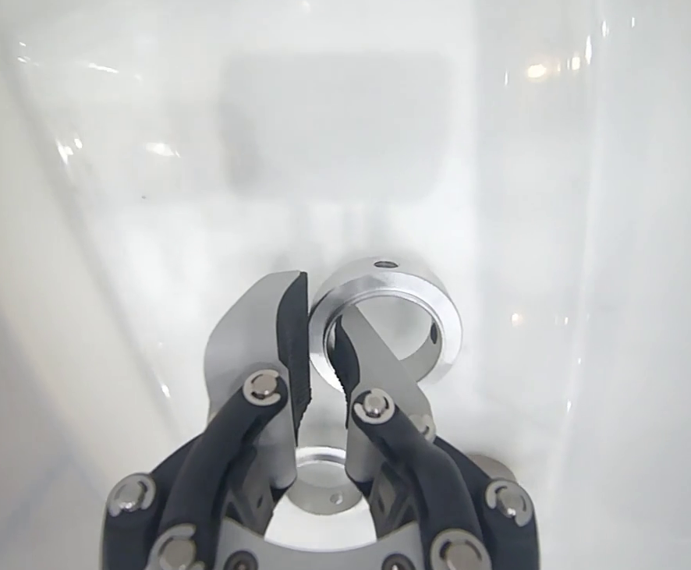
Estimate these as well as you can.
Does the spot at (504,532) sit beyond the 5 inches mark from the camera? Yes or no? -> No
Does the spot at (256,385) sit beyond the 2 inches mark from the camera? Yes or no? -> Yes
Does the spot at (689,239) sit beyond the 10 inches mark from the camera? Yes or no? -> No
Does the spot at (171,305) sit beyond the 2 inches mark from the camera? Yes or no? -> Yes
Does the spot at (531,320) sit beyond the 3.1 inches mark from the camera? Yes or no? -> Yes
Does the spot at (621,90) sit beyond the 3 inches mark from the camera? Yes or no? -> Yes
